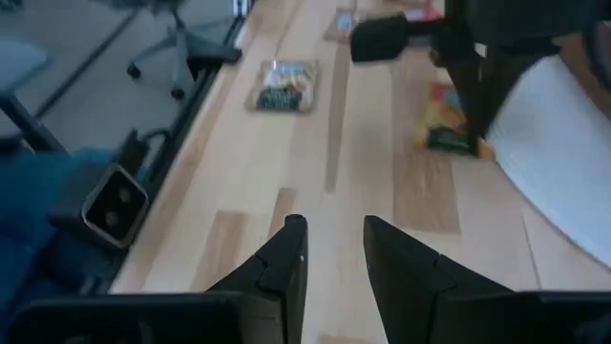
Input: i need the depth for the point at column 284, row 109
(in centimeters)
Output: Looking through the camera, the point at column 284, row 109 is about 29.7 centimeters away.
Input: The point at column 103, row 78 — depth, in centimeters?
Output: The distance from the camera to the point at column 103, row 78 is 178.1 centimeters.
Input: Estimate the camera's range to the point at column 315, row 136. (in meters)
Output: The estimated depth of the point at column 315, row 136 from the camera is 0.274 meters.
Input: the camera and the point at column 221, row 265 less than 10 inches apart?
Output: yes
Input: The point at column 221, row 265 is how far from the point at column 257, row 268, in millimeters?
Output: The point at column 257, row 268 and the point at column 221, row 265 are 156 millimeters apart.
